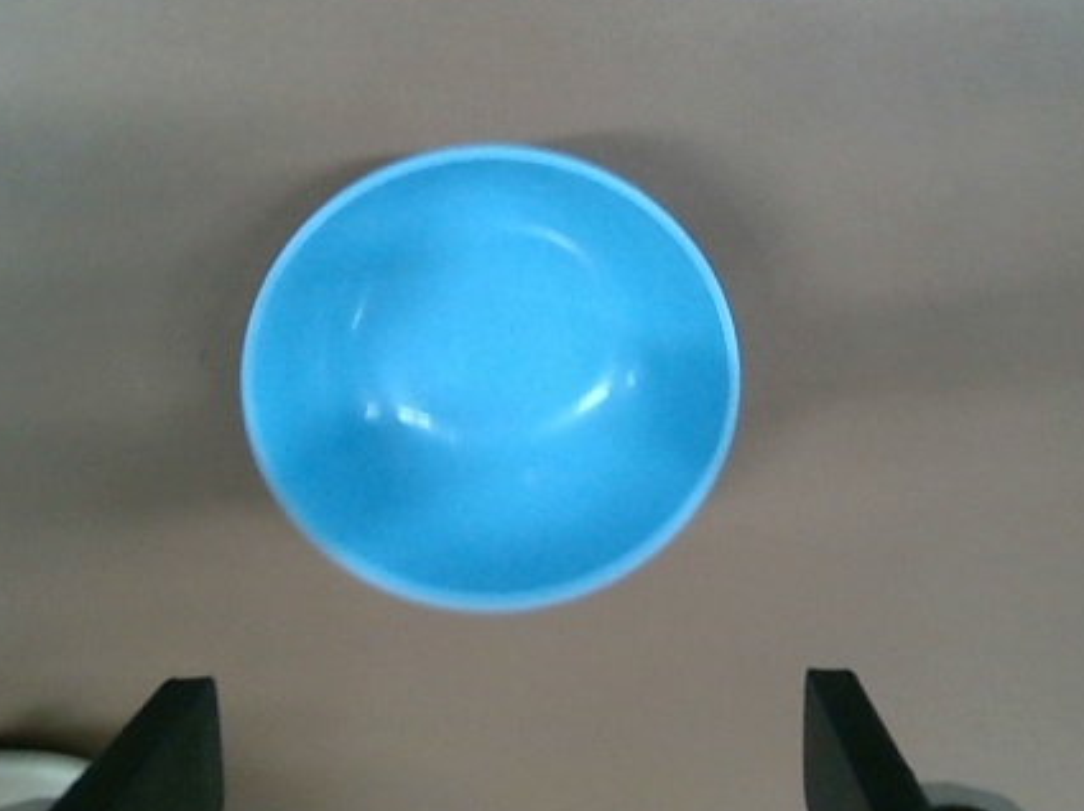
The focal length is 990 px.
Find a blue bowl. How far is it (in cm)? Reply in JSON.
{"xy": [496, 365], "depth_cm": 31.9}
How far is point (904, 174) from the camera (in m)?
0.320
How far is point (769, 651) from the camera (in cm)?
36.9
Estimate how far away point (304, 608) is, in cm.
35.1
